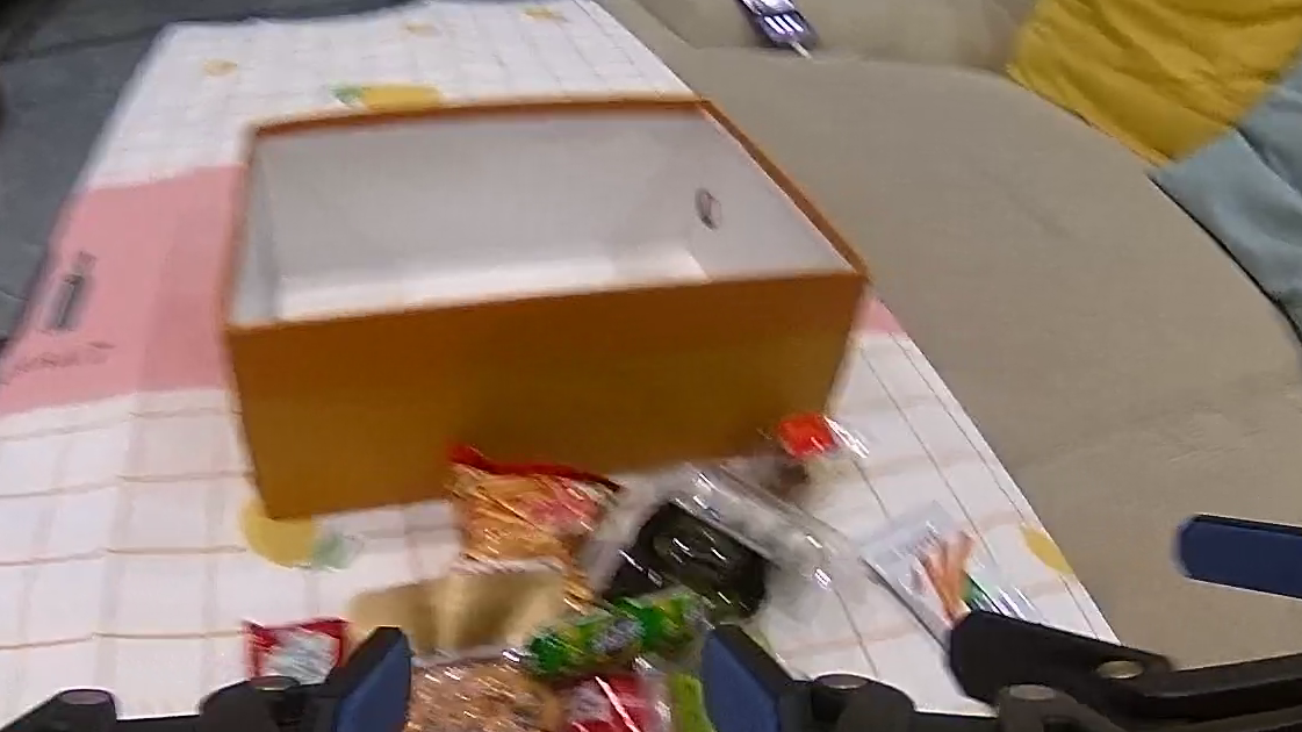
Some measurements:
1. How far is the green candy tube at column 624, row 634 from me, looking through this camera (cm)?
About 33.0 centimeters from the camera.
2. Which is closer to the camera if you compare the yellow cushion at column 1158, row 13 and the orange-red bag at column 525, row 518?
It looks like the orange-red bag is nearer.
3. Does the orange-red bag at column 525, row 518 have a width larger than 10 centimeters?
No
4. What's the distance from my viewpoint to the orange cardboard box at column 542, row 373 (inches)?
Its depth is about 15.1 inches.
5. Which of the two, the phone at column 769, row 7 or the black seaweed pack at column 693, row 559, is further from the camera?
The phone is farther.
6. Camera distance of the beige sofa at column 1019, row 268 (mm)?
About 663 millimeters.
